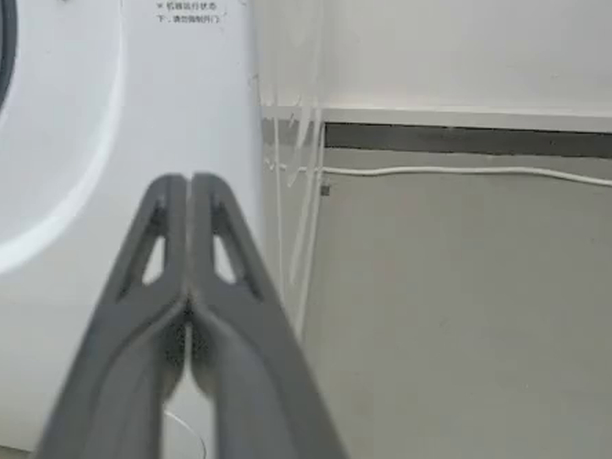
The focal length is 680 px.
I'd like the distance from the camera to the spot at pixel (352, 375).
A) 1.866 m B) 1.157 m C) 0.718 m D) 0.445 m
C
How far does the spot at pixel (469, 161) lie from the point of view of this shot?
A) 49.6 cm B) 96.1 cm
B
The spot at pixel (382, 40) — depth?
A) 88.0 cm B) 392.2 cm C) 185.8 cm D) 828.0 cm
A
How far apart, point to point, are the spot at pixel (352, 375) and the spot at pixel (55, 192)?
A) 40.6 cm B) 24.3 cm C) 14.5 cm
A
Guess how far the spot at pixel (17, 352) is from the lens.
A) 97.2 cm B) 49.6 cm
B
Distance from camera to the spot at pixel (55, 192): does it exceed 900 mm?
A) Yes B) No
B
